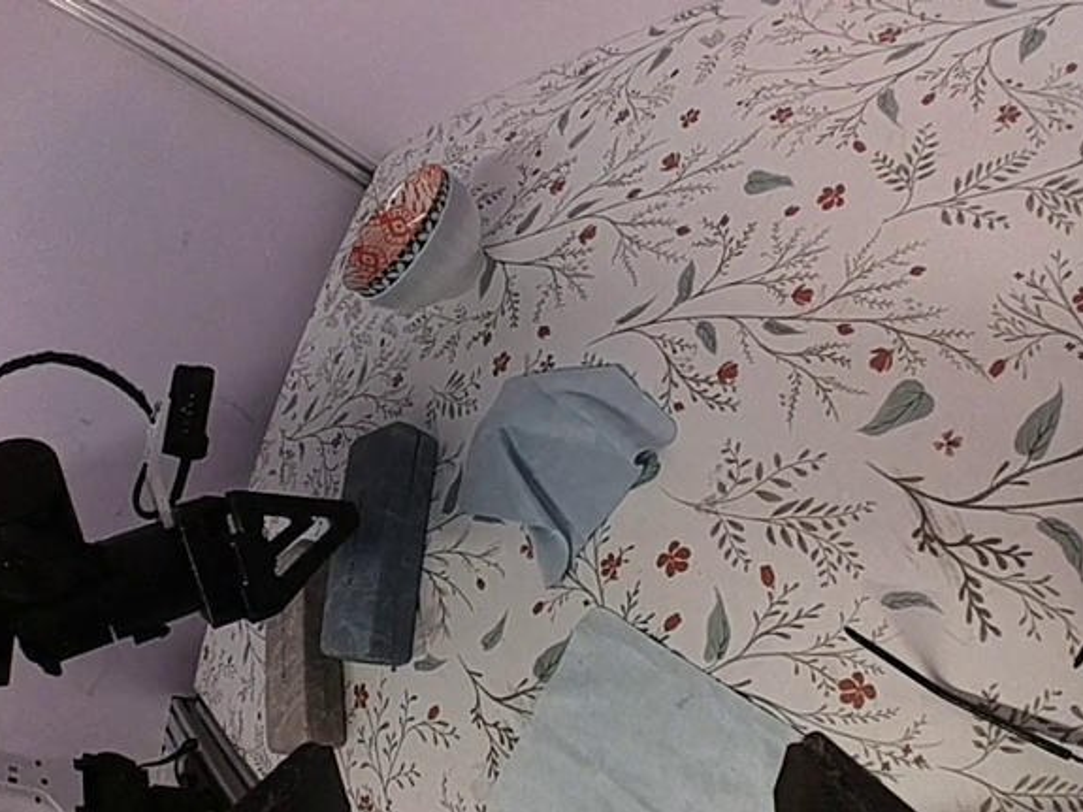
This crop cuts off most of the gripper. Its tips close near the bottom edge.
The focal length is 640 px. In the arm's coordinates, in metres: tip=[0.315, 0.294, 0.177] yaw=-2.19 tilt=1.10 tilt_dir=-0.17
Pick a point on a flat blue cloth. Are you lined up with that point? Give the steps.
Flat blue cloth: pixel (645, 752)
Going straight down, the gripper lands at: (856, 743)
Error right in the picture: about -0.096 m
Error up in the picture: about 0.007 m
Picture right, in the arm's axes = (cos(yaw), sin(yaw)) = (cos(-2.19), sin(-2.19)) = (-0.580, -0.814)
Picture up, in the arm's axes = (-sin(yaw), cos(yaw)) = (0.814, -0.580)
Move = error right * picture right + error up * picture up = -0.096 * (-0.580, -0.814) + 0.007 * (0.814, -0.580) = (0.061, 0.074) m
Goal = tip + move = (0.315, 0.294) + (0.061, 0.074) = (0.376, 0.368) m
Length of the move = sqrt(0.061^2 + 0.074^2) = 0.096 m
Lined up (within 0.02 m)? 0.096 >= 0.02, so no
